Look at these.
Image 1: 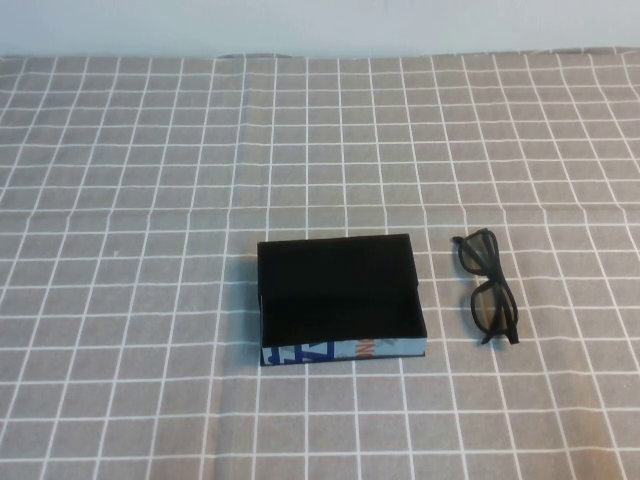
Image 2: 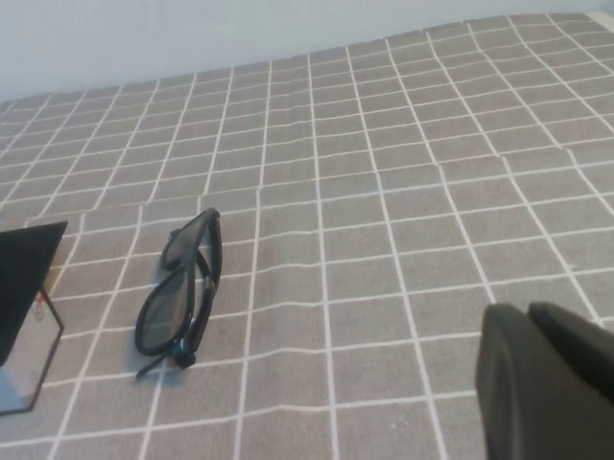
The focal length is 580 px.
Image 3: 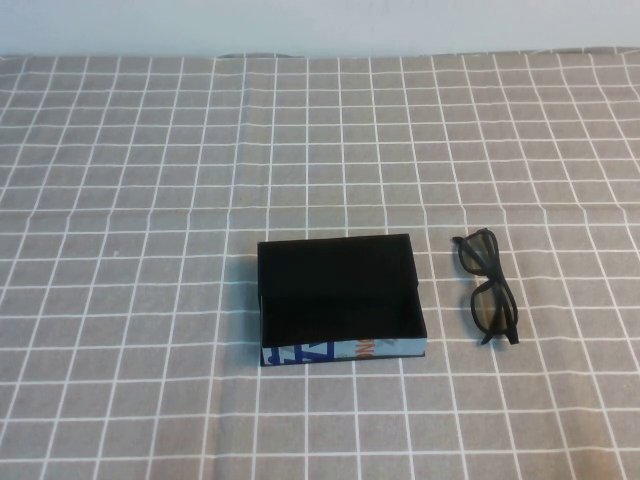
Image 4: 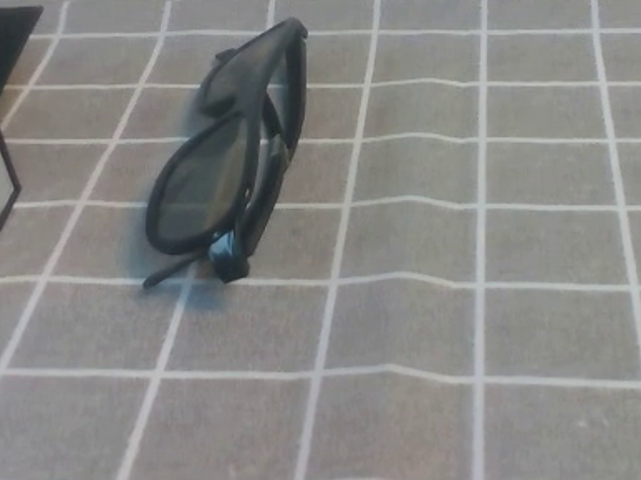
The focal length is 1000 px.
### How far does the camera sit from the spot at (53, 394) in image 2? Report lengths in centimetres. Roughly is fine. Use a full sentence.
The distance between the lens and the spot at (53, 394) in image 2 is 35 cm.

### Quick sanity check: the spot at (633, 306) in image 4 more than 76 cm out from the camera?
nope

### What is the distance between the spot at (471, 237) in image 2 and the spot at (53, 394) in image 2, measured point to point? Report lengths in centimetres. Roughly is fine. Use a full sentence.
Taking depth into account, the spot at (471, 237) in image 2 and the spot at (53, 394) in image 2 are 29 cm apart.

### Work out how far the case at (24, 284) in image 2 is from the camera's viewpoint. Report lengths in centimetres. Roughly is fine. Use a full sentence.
Seen from the camera, the case at (24, 284) in image 2 lies at a depth of 37 cm.

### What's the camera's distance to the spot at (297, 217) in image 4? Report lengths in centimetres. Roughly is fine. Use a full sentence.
From the lens, the spot at (297, 217) in image 4 is about 38 cm away.

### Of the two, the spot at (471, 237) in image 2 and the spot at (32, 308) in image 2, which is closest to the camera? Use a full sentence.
Of the spot at (471, 237) in image 2 and the spot at (32, 308) in image 2, the lower depth value goes to the spot at (32, 308) in image 2.

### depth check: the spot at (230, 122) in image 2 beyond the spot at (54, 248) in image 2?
yep

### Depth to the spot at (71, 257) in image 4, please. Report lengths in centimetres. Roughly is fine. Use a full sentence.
The range from the camera to the spot at (71, 257) in image 4 is 37 cm.

